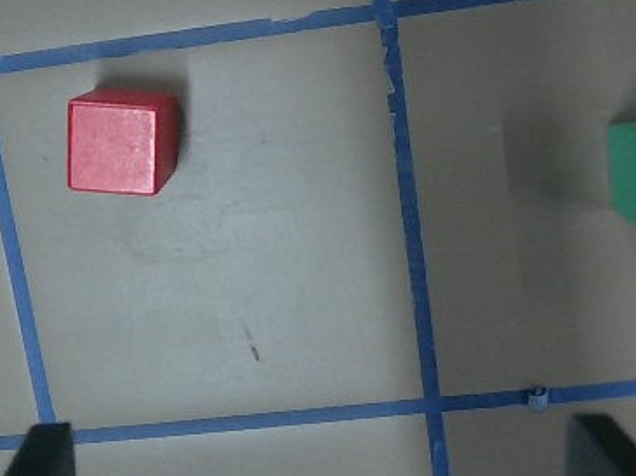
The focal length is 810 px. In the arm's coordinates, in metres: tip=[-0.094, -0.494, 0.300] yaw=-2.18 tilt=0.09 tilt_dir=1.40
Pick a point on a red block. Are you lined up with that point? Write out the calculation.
Red block: pixel (125, 134)
Where the gripper would land: (319, 165)
Offset right in the picture ≈ -0.100 m
Offset up in the picture ≈ 0.026 m
Picture right, in the arm's axes = (cos(yaw), sin(yaw)) = (cos(-2.18), sin(-2.18)) = (-0.572, -0.820)
Picture up, in the arm's axes = (-sin(yaw), cos(yaw)) = (0.820, -0.572)
Move = offset right × picture right + offset up × picture up = -0.100 × (-0.572, -0.820) + 0.026 × (0.820, -0.572) = (0.079, 0.067) m
New position = tip + move = (-0.094, -0.494) + (0.079, 0.067) = (-0.015, -0.427) m
Distance to move = √(0.079² + 0.067²) = 0.104 m
Lined up (within 0.02 m)? 0.104 ≥ 0.02, so no
